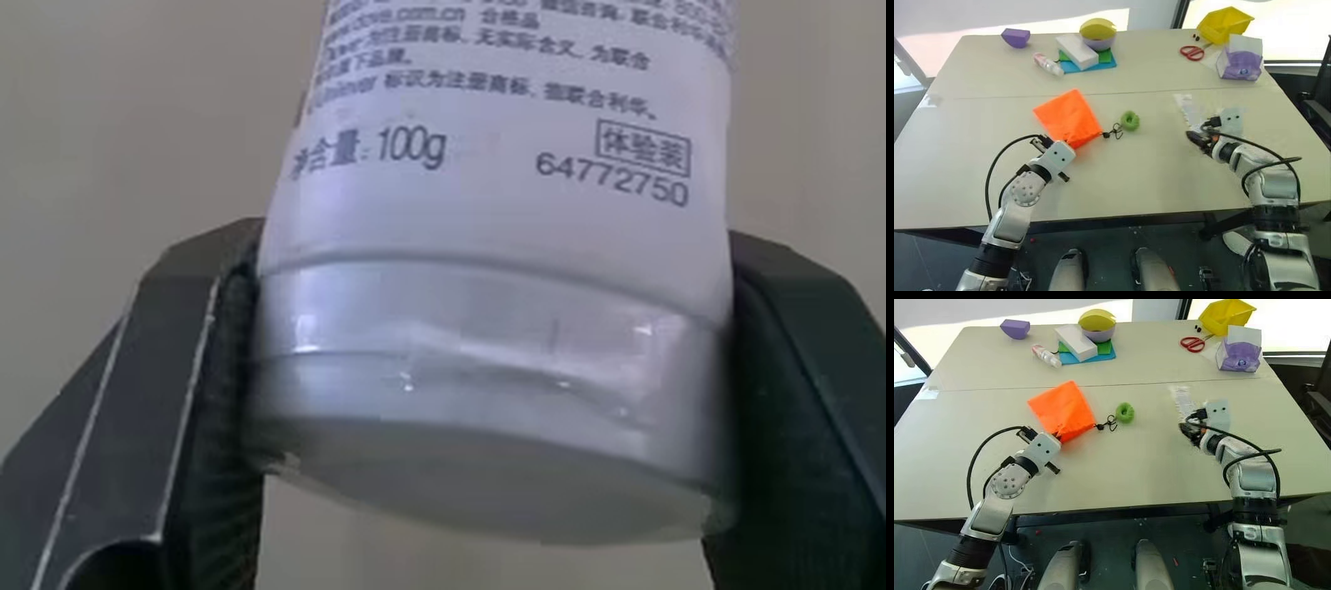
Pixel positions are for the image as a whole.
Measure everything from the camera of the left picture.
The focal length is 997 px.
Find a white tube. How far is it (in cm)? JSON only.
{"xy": [544, 21], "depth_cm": 8.3}
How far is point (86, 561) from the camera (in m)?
0.06
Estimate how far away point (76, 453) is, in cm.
6.3
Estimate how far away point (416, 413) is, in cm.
6.8
